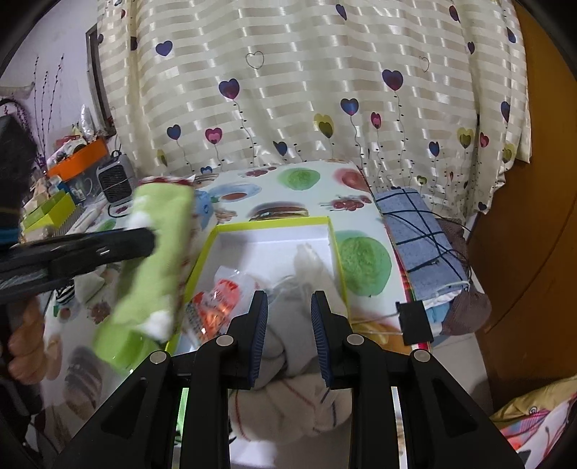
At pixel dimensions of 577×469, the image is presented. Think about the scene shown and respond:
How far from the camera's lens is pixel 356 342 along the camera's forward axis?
75mm

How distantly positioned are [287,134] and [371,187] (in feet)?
0.985

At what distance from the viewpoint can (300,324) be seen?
0.485 feet

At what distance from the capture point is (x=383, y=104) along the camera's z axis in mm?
491

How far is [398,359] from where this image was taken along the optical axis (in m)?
0.066

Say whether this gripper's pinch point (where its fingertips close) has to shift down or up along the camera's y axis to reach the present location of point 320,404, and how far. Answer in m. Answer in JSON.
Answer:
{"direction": "down", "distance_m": 0.059}

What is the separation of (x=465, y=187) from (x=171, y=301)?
0.914 m

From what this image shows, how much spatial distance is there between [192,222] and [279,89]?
0.515 m

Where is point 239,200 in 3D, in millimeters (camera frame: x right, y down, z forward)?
(-88, -76, 399)

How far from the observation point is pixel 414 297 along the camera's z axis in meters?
0.207

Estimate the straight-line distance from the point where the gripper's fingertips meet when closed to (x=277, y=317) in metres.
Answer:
0.026

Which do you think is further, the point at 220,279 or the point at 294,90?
the point at 294,90

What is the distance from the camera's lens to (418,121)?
1.618ft

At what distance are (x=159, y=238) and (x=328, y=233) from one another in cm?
20.1

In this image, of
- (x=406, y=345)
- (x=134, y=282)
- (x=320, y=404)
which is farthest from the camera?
(x=406, y=345)

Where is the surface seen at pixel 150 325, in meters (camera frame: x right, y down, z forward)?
(-0.105, 0.064, 0.139)

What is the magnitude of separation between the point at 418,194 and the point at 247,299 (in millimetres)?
665

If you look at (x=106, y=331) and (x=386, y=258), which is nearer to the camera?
(x=106, y=331)

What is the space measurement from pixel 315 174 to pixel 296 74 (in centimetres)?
29.7

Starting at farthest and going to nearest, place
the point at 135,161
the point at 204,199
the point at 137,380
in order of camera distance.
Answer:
the point at 135,161 → the point at 204,199 → the point at 137,380

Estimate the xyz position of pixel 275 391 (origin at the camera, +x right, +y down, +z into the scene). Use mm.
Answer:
(-7, 92, 116)

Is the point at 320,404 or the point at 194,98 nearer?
the point at 320,404

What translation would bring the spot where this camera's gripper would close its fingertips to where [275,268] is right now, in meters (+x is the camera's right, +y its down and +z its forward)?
(-0.014, -0.005, 0.129)

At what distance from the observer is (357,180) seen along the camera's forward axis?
404mm

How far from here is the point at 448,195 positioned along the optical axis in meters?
0.614

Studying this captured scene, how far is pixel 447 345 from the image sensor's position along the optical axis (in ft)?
2.227

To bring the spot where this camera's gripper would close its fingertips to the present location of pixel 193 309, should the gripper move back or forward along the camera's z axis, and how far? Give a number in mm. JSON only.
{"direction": "forward", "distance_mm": 24}
